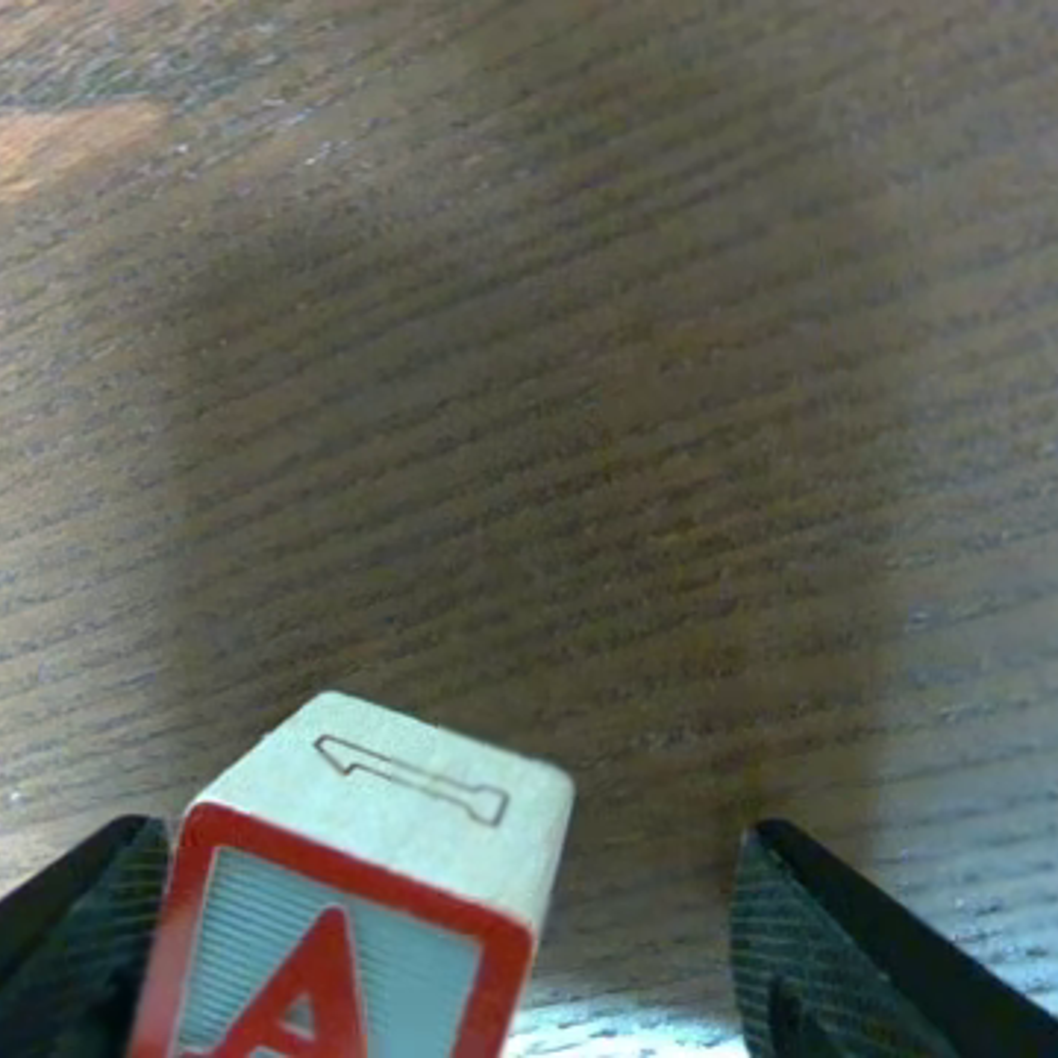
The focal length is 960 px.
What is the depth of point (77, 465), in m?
0.11
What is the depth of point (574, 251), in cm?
9.3
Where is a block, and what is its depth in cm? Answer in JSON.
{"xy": [368, 841], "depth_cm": 7.5}
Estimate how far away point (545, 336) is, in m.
0.10
